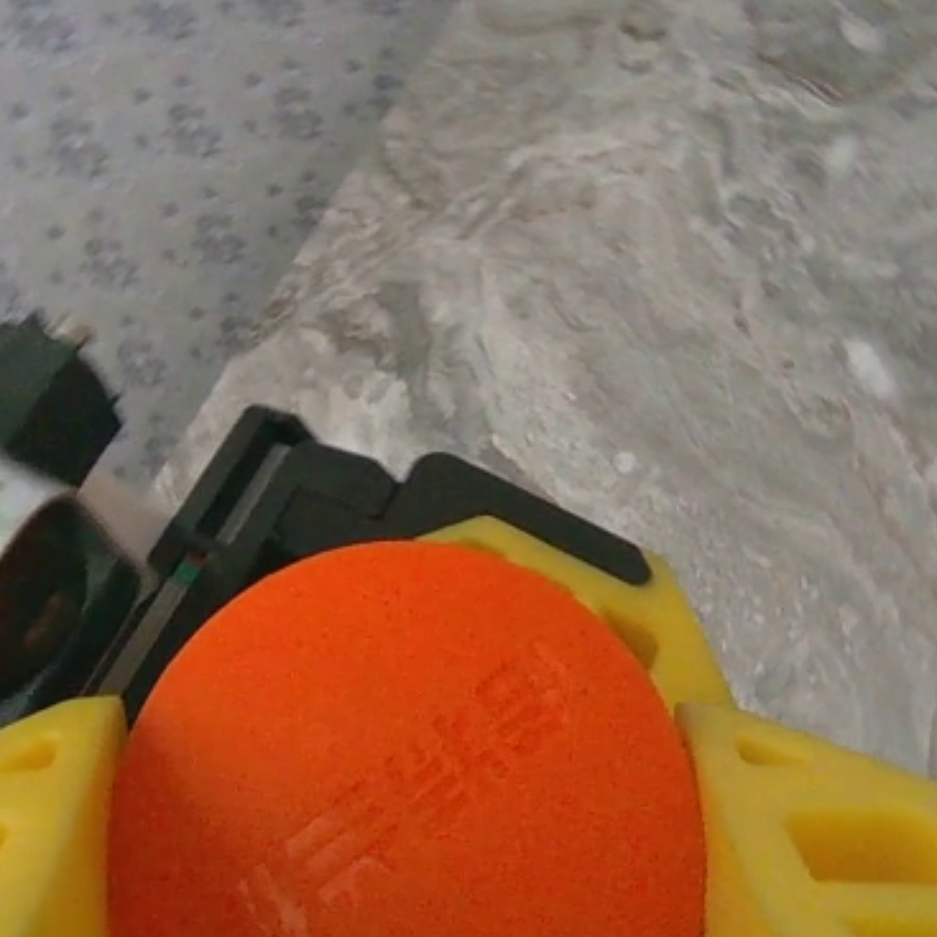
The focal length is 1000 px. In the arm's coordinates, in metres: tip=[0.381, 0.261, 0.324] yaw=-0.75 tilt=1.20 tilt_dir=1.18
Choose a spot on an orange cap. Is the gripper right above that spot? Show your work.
Orange cap: at (409, 777)
Going straight down, the gripper lands at: (397, 761)
Gap right in the image: about 0.013 m
Gap up in the image: about -0.006 m
Image right, in the arm's axes = (cos(yaw), sin(yaw)) = (cos(-0.75), sin(-0.75)) = (0.732, -0.682)
Image up, in the arm's axes = (-sin(yaw), cos(yaw)) = (0.682, 0.732)
Move = gap right * image right + gap up * image up = 0.013 * (0.732, -0.682) + (-0.006) * (0.682, 0.732) = (0.005, -0.013) m
Target = tip + move = (0.381, 0.261) + (0.005, -0.013) = (0.386, 0.248) m
Distance to move = sqrt(0.005^2 + (-0.013)^2) = 0.014 m
Lined up (within 0.02 m)? 0.014 < 0.02, so yes
